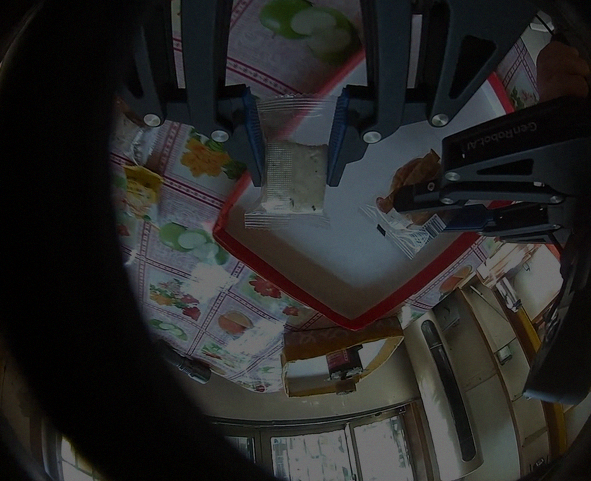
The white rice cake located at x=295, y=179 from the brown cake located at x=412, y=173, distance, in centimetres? 8.4 centimetres
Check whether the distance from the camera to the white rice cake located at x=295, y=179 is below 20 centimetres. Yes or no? yes
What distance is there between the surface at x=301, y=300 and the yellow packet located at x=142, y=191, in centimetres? 18.7 centimetres
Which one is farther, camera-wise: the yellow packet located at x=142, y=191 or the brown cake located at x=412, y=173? the yellow packet
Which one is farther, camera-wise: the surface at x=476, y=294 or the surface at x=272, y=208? the surface at x=476, y=294
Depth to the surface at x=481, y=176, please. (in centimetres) 6.9 centimetres
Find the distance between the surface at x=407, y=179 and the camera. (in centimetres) 13.7 centimetres
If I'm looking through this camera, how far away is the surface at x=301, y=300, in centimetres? 22.6 centimetres
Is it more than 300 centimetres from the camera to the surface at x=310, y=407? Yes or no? no
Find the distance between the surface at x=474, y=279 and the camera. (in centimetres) 149.7 centimetres
